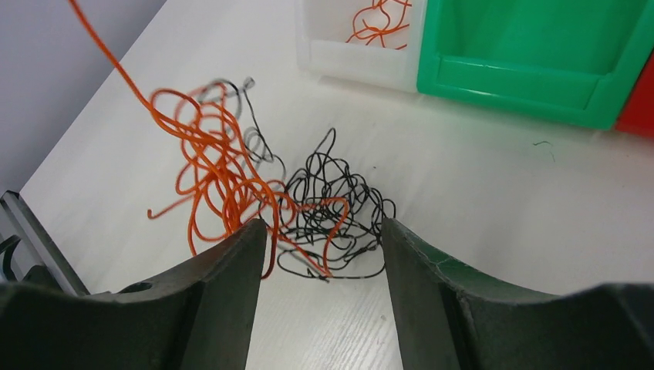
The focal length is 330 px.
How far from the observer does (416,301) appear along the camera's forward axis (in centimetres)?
9.4

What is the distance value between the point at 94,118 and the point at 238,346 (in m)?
0.530

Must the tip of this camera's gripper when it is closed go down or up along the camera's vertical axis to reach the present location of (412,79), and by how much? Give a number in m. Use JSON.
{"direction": "up", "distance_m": 0.097}

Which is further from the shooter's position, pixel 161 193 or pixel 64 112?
pixel 64 112

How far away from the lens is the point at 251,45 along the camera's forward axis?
16.10 inches

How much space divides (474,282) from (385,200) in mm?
178

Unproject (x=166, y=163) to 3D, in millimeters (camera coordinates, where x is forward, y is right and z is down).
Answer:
(383, -183, -26)

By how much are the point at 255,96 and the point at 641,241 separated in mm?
337

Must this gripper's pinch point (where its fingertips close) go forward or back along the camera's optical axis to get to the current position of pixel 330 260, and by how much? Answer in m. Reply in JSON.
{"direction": "forward", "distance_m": 0.104}

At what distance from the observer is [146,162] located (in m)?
0.399

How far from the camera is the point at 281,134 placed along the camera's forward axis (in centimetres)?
32.7

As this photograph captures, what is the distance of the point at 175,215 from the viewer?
0.343 meters

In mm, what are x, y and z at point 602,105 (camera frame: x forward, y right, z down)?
(184, 155, -45)

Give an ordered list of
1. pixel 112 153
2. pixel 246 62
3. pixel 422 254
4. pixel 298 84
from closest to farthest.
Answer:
pixel 422 254
pixel 298 84
pixel 246 62
pixel 112 153

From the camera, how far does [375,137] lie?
0.282 m

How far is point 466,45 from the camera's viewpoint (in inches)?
10.49

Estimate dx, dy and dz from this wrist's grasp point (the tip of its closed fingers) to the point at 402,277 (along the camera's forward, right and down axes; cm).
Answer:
(-3.9, 2.7, 1.4)

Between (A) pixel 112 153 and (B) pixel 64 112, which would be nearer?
(A) pixel 112 153

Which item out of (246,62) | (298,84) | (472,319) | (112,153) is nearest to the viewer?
(472,319)

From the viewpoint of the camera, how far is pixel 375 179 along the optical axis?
0.872 feet

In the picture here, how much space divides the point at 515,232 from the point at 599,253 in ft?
0.141

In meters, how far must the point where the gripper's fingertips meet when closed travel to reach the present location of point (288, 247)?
0.130

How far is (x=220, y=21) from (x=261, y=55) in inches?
4.79

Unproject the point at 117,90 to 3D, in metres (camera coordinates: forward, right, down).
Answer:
(0.502, -0.316, -0.146)

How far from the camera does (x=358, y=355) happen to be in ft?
0.719

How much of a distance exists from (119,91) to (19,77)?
142 mm
